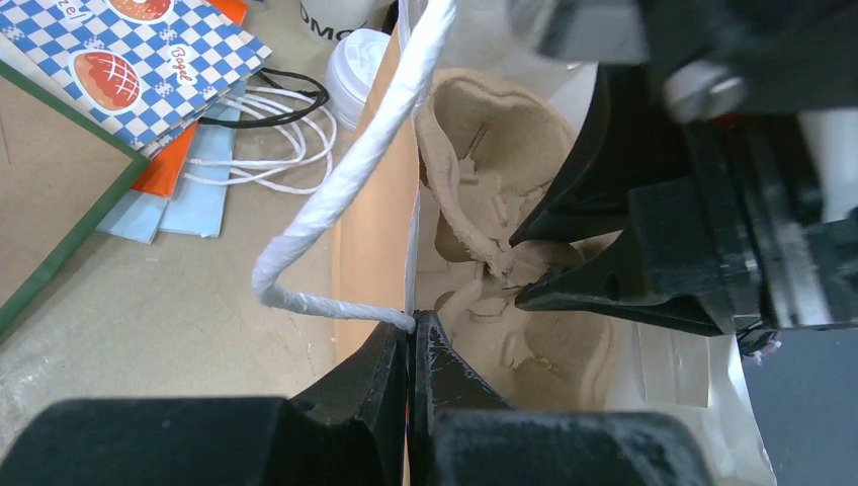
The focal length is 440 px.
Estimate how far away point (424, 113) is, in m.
0.181
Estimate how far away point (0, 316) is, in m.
0.283
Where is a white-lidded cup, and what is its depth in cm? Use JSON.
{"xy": [329, 27], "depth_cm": 42.0}
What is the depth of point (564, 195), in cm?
15.3
